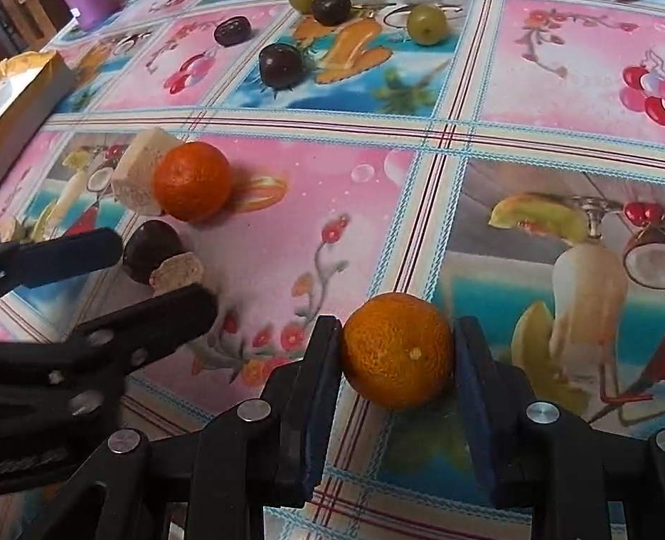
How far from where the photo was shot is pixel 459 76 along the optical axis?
0.196m

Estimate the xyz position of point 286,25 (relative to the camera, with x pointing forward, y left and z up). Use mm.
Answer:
(274, 37, 170)

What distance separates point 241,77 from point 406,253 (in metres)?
0.168

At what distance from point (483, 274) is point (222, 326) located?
0.323 ft

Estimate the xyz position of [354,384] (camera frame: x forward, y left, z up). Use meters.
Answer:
(0.117, -0.005, -0.031)

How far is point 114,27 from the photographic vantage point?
16.16 inches

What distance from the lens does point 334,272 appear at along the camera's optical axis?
6.39 inches

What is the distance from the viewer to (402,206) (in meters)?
0.167

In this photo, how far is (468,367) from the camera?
0.097m

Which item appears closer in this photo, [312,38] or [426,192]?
[426,192]

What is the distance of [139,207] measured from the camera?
202 millimetres

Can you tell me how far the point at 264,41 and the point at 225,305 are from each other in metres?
0.194

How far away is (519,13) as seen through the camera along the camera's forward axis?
8.37 inches

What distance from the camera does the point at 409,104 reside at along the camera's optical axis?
19.5 cm

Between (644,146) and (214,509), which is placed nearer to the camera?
(214,509)

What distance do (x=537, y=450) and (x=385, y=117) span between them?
6.46 inches

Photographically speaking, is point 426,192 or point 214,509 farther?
point 426,192

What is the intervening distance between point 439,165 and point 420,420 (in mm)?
102

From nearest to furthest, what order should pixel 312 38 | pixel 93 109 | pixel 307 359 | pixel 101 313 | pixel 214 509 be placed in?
pixel 214 509 → pixel 307 359 → pixel 101 313 → pixel 312 38 → pixel 93 109

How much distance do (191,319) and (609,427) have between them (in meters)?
0.139

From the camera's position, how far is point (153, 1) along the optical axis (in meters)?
0.420

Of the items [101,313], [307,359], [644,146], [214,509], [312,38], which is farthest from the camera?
[312,38]

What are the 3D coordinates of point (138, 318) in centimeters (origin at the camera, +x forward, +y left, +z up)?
(12.6, 6.1, -1.6)
